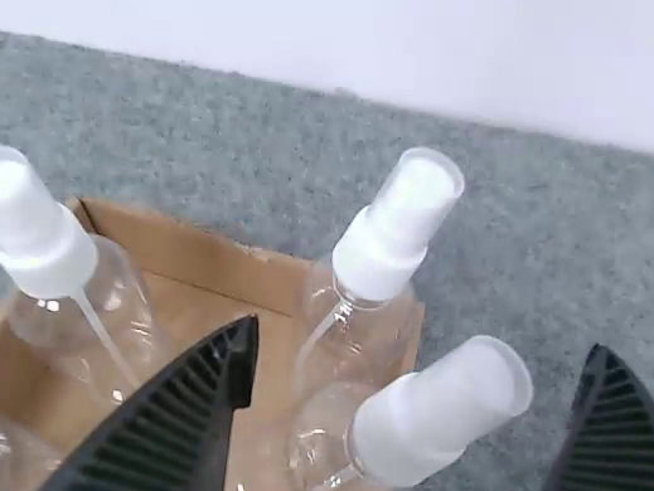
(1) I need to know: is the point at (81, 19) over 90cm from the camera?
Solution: nope
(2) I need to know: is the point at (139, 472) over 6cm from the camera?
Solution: yep
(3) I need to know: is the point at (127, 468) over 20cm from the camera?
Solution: nope
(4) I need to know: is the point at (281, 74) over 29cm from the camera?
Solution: yep
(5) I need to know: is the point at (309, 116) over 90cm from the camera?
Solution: nope
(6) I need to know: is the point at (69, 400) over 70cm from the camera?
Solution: nope
